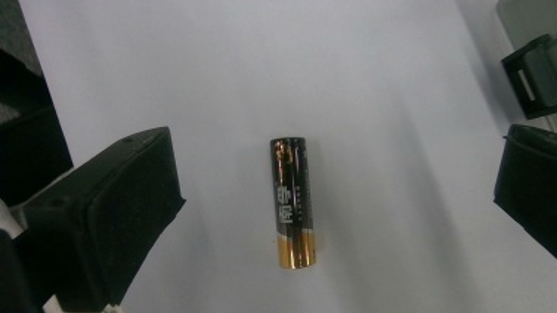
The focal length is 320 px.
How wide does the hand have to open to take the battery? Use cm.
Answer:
1.3
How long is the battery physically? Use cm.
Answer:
4.9
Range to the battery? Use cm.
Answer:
12.0
